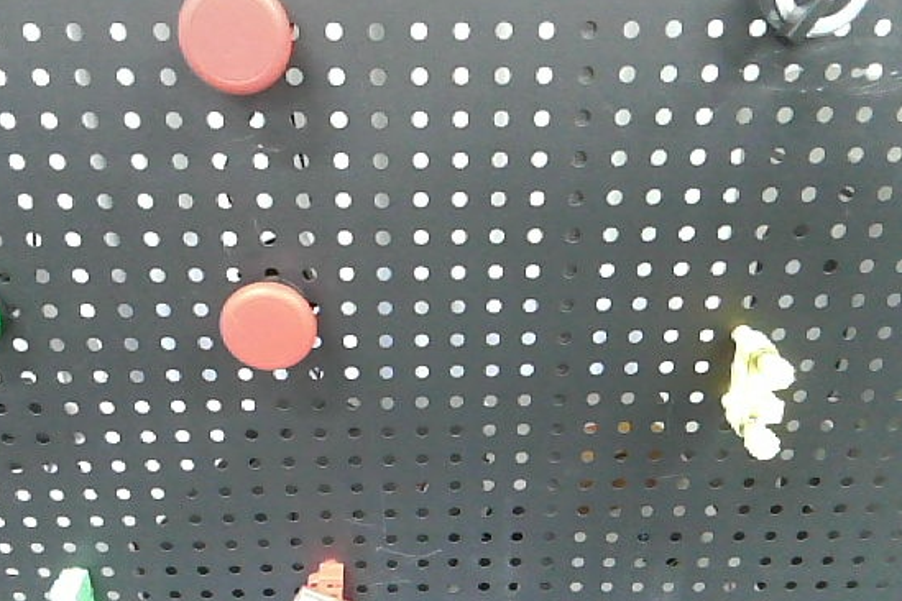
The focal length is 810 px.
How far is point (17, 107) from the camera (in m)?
0.310
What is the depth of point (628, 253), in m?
0.340
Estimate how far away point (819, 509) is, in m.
0.403
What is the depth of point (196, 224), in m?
0.330
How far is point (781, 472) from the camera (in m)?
0.393
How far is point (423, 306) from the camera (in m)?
0.350
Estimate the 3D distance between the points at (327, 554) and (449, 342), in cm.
13.2
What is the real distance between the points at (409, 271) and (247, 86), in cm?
9.9
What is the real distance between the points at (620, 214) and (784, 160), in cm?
6.8
